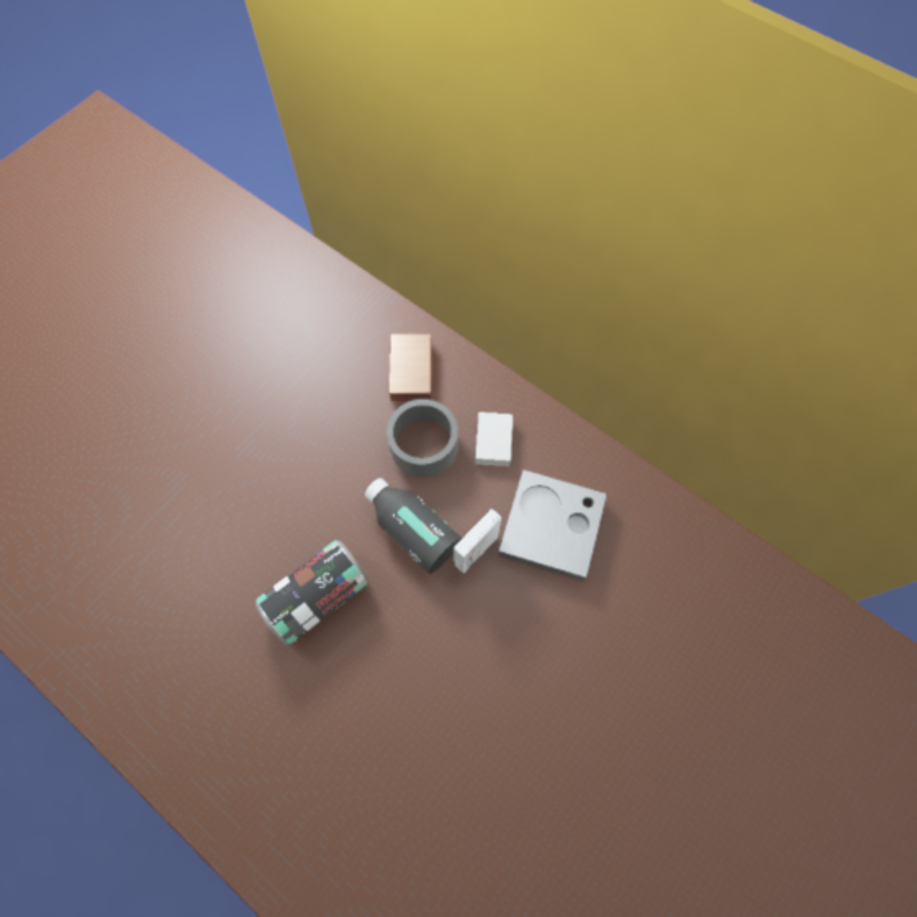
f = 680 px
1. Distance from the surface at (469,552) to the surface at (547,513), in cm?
13.4 cm
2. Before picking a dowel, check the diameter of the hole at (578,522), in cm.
2.8 cm
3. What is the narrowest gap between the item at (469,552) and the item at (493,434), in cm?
8.9 cm
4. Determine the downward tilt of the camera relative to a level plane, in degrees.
68 deg
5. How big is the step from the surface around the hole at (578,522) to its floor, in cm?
1.6 cm
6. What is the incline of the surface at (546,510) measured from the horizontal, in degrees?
1 deg
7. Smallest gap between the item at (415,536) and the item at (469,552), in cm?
1.1 cm
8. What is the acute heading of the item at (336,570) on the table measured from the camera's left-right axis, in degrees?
39 deg
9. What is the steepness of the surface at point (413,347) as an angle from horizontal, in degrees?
0 deg
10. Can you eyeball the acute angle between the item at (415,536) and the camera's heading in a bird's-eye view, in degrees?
46 deg
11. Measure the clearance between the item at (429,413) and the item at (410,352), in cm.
2.2 cm
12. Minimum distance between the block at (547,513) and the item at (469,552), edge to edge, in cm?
0.7 cm
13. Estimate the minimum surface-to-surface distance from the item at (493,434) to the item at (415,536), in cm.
9.3 cm
